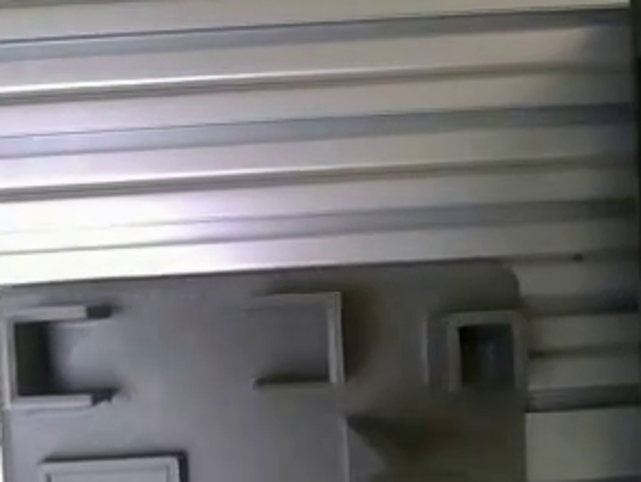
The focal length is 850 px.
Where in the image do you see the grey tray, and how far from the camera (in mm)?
[223,390], 343 mm

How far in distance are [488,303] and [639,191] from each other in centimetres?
7.4

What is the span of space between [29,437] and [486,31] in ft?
0.83

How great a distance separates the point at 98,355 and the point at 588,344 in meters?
0.20

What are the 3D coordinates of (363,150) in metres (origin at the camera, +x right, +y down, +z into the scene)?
(0.017, -0.037, 0.365)

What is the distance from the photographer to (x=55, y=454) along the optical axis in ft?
1.10

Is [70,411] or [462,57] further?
[462,57]

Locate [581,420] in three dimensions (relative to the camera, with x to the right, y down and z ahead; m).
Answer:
(0.110, 0.076, 0.360)

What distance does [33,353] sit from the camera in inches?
12.81

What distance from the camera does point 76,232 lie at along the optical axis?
354mm

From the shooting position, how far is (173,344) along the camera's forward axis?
0.34m

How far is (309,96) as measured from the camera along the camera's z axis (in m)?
0.36

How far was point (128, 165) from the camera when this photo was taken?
0.36 metres

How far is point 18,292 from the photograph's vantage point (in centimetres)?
34.7

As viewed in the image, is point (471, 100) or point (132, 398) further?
point (471, 100)

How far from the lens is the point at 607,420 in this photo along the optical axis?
1.185 feet

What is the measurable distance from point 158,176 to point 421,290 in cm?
12.0
